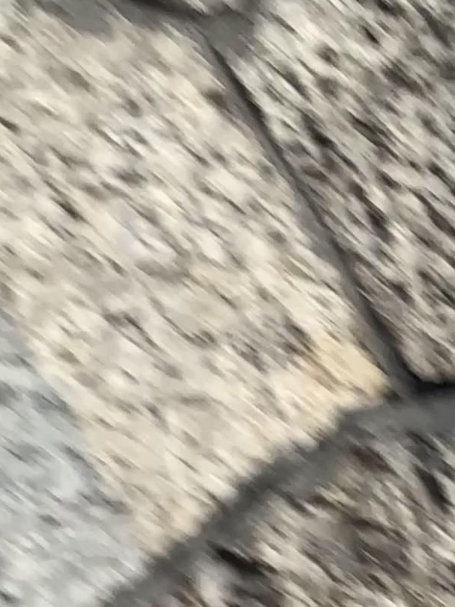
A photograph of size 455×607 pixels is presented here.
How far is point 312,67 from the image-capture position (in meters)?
0.93

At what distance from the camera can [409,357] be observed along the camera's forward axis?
0.90 metres

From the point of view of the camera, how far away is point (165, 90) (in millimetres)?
927

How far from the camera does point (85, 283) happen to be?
907 millimetres

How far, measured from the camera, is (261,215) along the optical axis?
92cm

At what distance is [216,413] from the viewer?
895 mm

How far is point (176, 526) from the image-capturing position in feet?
2.89

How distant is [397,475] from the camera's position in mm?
892
